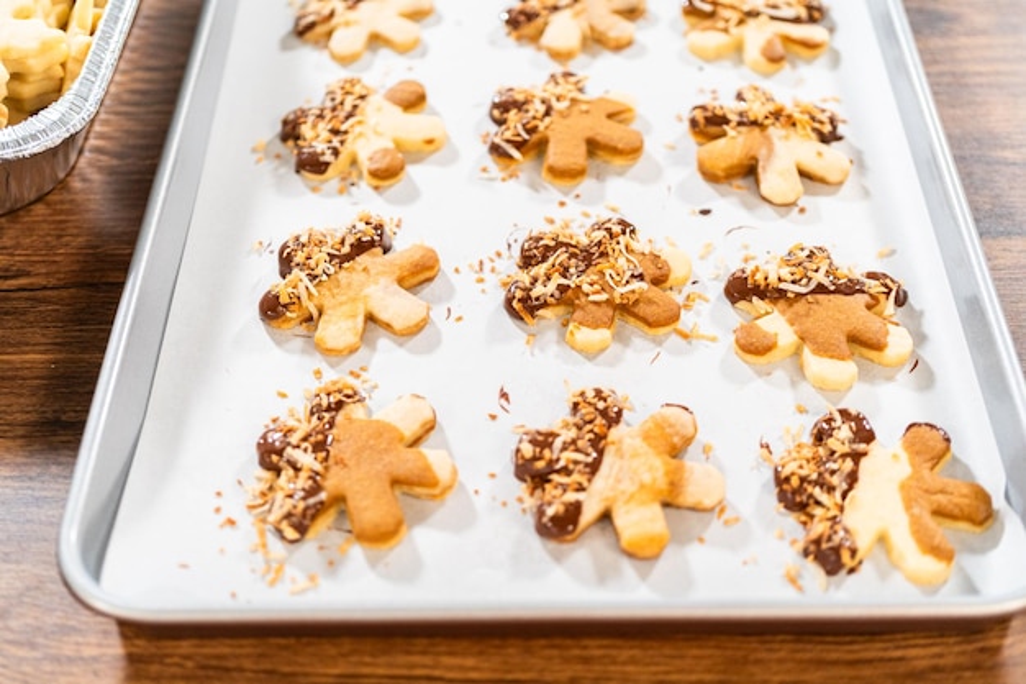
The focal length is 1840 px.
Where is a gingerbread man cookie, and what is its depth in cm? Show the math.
Position in the image: (877, 497)
Edge pixels: (764, 446), (982, 528)
Apparent span = √((982 − 764)² + (528 − 446)²) = 233 px
True span ≈ 7.8 cm
Depth = focal length × true span ÷ apparent span = 1840 × 7.8 ÷ 233 = 61.6 cm
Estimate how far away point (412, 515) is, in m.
0.62
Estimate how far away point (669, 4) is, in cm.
80.8
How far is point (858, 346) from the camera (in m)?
0.66
